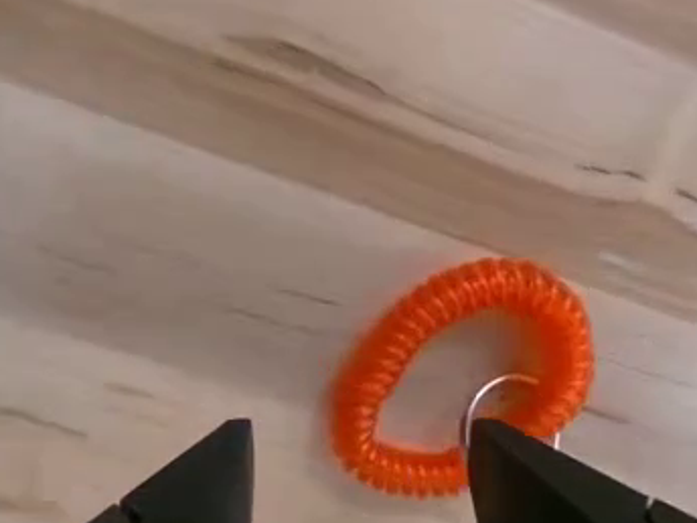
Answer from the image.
The gap between the jaw tips and the orange-red coiled spring keychain located at (x=465, y=378) is about 39 mm.
